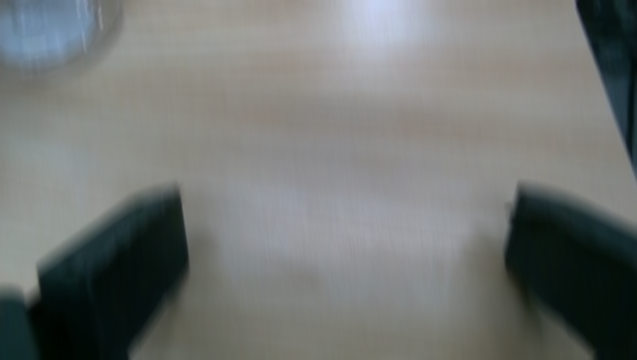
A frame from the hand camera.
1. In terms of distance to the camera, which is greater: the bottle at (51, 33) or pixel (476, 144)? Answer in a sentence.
The bottle at (51, 33), it's more distant.
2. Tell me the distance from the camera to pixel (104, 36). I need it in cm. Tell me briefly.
Roughly 14.2 cm from the viewpoint.
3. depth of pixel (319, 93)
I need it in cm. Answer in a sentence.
Pixel (319, 93) sits about 13.1 cm away.
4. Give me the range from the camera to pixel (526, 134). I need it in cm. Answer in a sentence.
I'd estimate 12.3 cm.
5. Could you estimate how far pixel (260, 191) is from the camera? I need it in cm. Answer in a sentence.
It's 11.2 cm away.
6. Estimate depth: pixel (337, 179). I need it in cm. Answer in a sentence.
It's roughly 11.5 cm from the lens.
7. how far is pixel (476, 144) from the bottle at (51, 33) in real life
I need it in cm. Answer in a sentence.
My estimate is 18.3 cm.
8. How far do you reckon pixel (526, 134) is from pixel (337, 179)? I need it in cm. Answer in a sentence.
It comes to 7.5 cm.
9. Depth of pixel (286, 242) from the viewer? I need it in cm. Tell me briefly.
Estimated at 10.5 cm.
